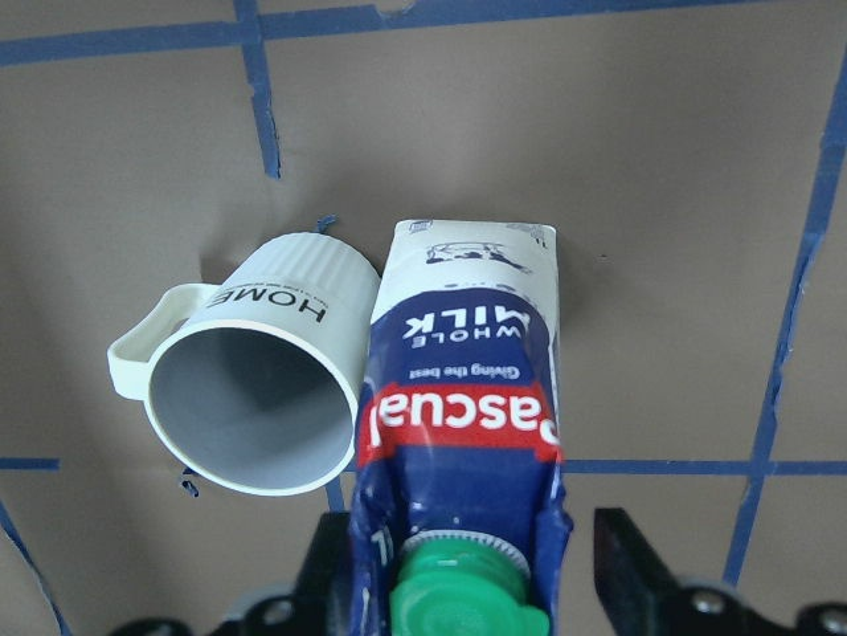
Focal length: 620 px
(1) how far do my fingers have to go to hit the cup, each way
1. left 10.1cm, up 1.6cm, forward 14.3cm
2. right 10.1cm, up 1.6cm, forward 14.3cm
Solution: 1. left 10.1cm, up 1.6cm, forward 14.3cm
